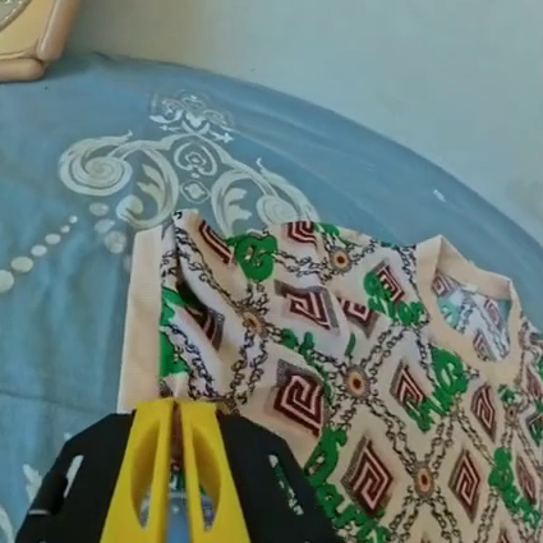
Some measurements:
Measured from the camera, the farther of the point at column 469, row 293 and the point at column 294, row 210 is the point at column 469, row 293.
Comparing the point at column 22, row 136 with the point at column 351, row 479, the nearer to the camera is the point at column 351, row 479.
The segment joining the point at column 49, row 161 and the point at column 469, row 293 has a length of 45.9 cm.
In camera coordinates, the point at column 49, row 161 has a depth of 28.7 cm.
Measured point to point, the point at column 351, row 479 and the point at column 294, row 210 are 24.6 cm apart.
